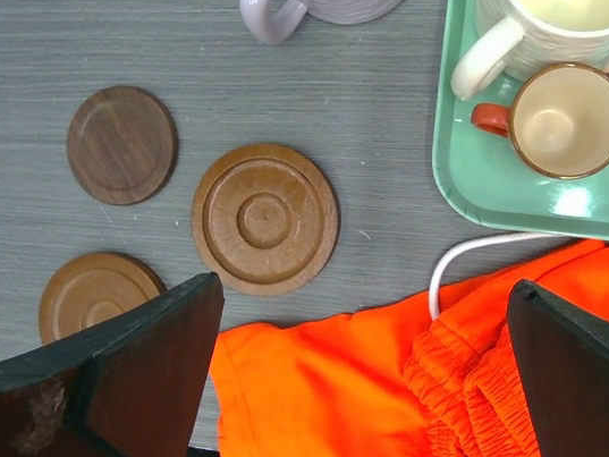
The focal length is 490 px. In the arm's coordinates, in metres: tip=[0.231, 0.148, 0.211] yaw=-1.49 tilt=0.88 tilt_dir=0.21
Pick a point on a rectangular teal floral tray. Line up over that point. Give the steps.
Rectangular teal floral tray: pixel (595, 205)
Spot straight below the gripper: (410, 252)
Offset right in the picture ≈ 0.124 m
Offset up in the picture ≈ 0.032 m
Picture right, in the arm's axes = (cos(yaw), sin(yaw)) = (cos(-1.49), sin(-1.49)) = (0.081, -0.997)
Picture up, in the arm's axes = (-sin(yaw), cos(yaw)) = (0.997, 0.081)
Move = offset right * picture right + offset up * picture up = 0.124 * (0.081, -0.997) + 0.032 * (0.997, 0.081) = (0.042, -0.121) m
Target = tip + move = (0.231, 0.148) + (0.042, -0.121) = (0.273, 0.027) m
Distance to move = sqrt(0.042^2 + (-0.121)^2) = 0.128 m
Already lined up (within 0.02 m)? 0.128 >= 0.02, so no
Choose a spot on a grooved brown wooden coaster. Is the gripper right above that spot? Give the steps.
Grooved brown wooden coaster: pixel (106, 284)
Spot straight below the gripper: (410, 252)
Offset right in the picture ≈ -0.231 m
Offset up in the picture ≈ -0.024 m
Picture right, in the arm's axes = (cos(yaw), sin(yaw)) = (cos(-1.49), sin(-1.49)) = (0.081, -0.997)
Picture up, in the arm's axes = (-sin(yaw), cos(yaw)) = (0.997, 0.081)
Move = offset right * picture right + offset up * picture up = -0.231 * (0.081, -0.997) + (-0.024) * (0.997, 0.081) = (-0.043, 0.228) m
Target = tip + move = (0.231, 0.148) + (-0.043, 0.228) = (0.188, 0.376) m
Distance to move = sqrt((-0.043)^2 + 0.228^2) = 0.232 m
Lined up (within 0.02 m)? 0.232 >= 0.02, so no
